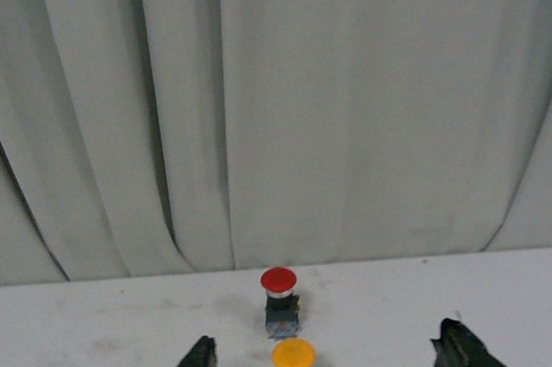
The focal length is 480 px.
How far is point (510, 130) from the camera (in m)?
0.508
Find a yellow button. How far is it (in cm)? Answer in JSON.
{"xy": [293, 354], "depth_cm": 40.9}
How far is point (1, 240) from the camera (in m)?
0.583
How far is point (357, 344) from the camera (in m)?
0.510
